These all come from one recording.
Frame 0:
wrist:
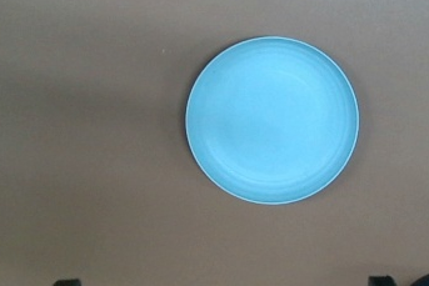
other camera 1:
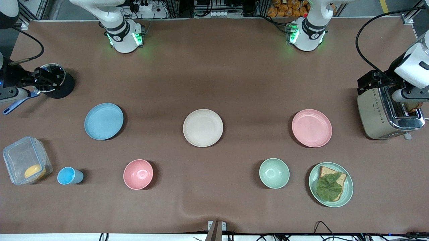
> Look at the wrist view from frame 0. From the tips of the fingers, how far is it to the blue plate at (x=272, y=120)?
It's 421 millimeters.
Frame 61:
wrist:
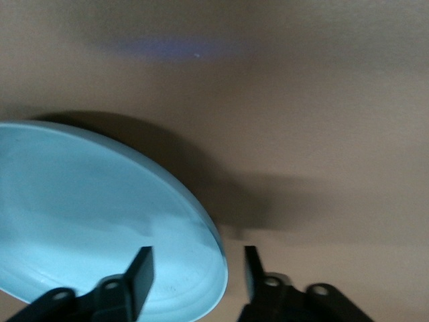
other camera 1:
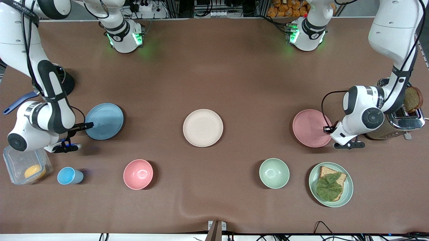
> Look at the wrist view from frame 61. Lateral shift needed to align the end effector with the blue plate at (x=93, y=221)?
Roughly 79 millimeters to the left.
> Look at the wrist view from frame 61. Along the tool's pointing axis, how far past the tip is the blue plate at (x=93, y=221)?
30 millimeters.
